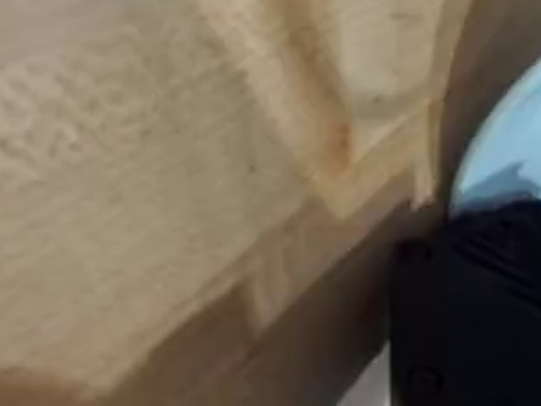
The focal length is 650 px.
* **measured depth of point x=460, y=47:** 157mm
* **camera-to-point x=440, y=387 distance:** 125mm
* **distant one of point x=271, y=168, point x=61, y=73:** Point x=271, y=168
